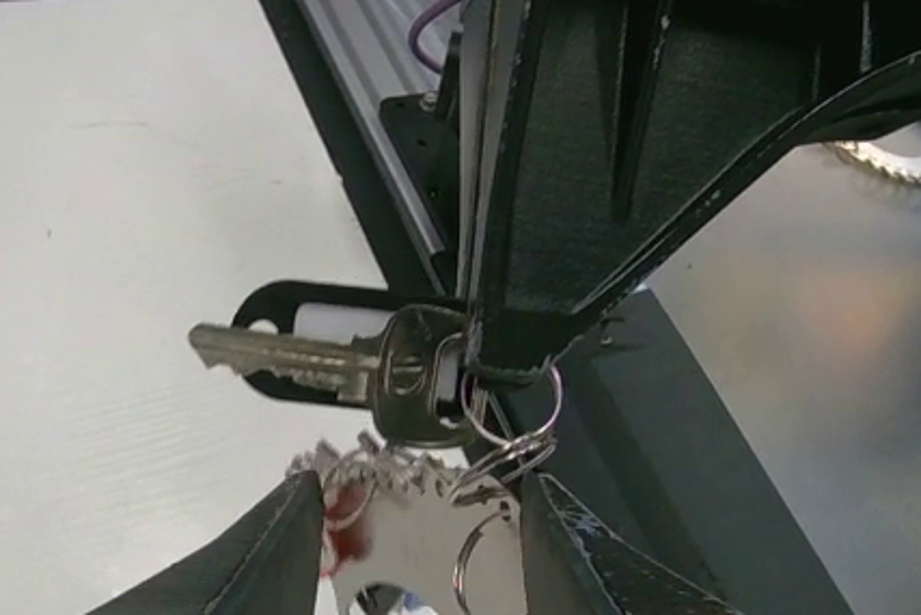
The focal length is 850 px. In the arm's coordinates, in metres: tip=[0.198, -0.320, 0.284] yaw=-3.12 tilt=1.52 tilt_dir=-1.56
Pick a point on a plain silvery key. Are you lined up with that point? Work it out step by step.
Plain silvery key: pixel (359, 365)
Going straight down, the gripper lands at: (405, 525)
Error right in the image: about -0.013 m
Error up in the image: about 0.014 m
Image right, in the arm's axes = (cos(yaw), sin(yaw)) = (cos(-3.12), sin(-3.12)) = (-1.000, -0.022)
Image up, in the arm's axes = (-sin(yaw), cos(yaw)) = (0.022, -1.000)
Move = error right * image right + error up * image up = -0.013 * (-1.000, -0.022) + 0.014 * (0.022, -1.000) = (0.013, -0.014) m
Goal = tip + move = (0.198, -0.320) + (0.013, -0.014) = (0.211, -0.334) m
Length of the move = sqrt(0.013^2 + (-0.014)^2) = 0.019 m
Lined up (within 0.02 m)? 0.019 < 0.02, so yes
